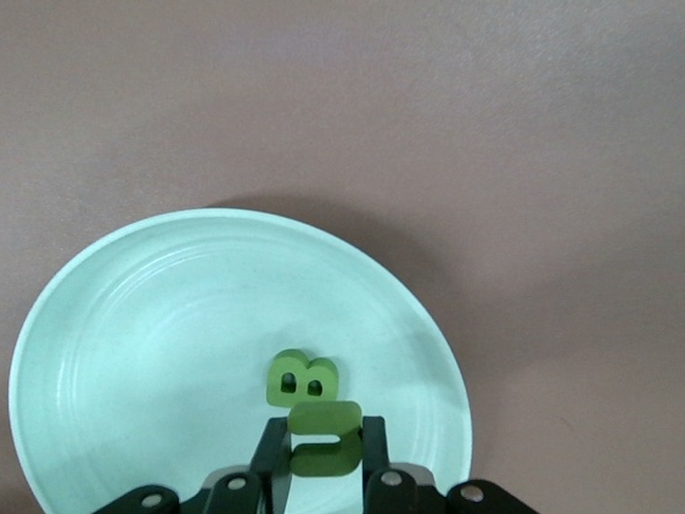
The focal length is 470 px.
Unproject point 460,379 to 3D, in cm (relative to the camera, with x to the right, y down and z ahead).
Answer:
(4.6, 4.7, 18.0)

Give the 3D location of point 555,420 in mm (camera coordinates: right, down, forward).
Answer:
(98, 76, 212)

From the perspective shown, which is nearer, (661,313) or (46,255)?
(661,313)

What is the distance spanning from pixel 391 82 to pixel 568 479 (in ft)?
0.65

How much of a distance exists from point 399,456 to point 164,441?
114 mm

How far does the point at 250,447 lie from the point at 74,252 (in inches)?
4.80

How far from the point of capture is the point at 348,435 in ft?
0.48

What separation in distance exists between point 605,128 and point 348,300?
0.409 feet

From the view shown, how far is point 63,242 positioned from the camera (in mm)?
216

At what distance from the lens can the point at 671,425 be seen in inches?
8.14

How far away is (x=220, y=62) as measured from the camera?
19.3 centimetres

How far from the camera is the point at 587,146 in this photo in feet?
0.61

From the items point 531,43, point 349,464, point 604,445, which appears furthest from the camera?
point 604,445

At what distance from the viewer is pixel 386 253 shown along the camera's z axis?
203 millimetres

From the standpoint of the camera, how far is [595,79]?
181 mm

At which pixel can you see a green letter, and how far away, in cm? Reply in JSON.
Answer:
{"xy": [326, 418], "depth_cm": 14.6}

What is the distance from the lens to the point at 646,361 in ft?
0.66

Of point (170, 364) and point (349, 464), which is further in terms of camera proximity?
point (170, 364)
